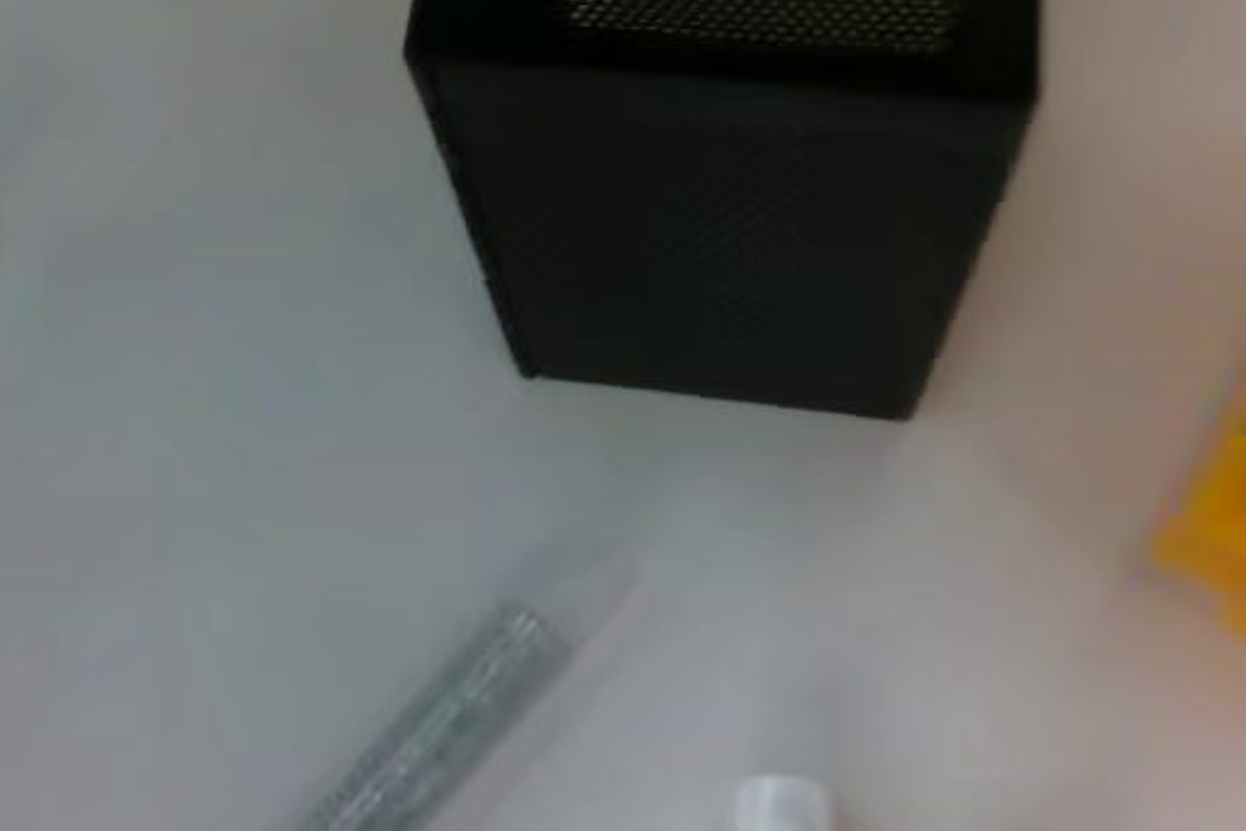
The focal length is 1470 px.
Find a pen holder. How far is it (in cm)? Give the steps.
Pixel: (735, 132)
Endpoints: (420, 94), (1029, 118)
Apparent size = √((1029 − 420)² + (118 − 94)²) = 609 px
Actual size ≈ 7.0 cm
Distance = focal length × actual size ÷ apparent size = 1470 × 7.0 ÷ 609 = 16.9 cm
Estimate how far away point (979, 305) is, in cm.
26.4
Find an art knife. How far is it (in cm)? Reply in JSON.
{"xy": [381, 800], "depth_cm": 23.9}
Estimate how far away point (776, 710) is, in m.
0.245
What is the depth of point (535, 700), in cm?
24.9
